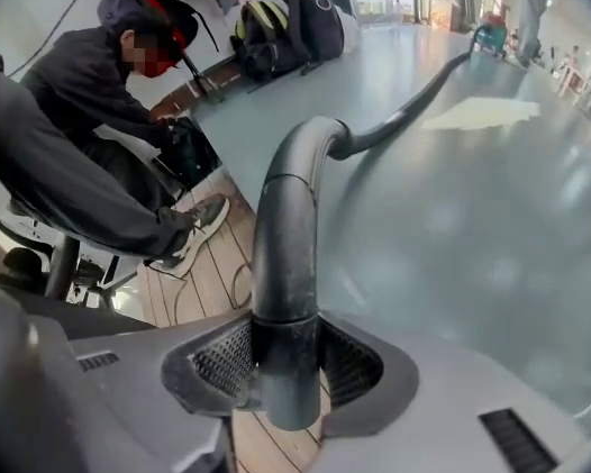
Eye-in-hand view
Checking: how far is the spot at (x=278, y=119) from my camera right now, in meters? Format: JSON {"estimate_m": 0.488}
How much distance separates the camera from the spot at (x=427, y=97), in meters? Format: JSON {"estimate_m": 0.368}
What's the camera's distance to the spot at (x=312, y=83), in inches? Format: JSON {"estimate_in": 21.7}
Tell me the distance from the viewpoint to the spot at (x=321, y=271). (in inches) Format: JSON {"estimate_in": 10.5}
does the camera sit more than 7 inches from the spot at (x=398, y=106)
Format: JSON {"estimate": true}
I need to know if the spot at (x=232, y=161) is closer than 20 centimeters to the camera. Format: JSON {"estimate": false}
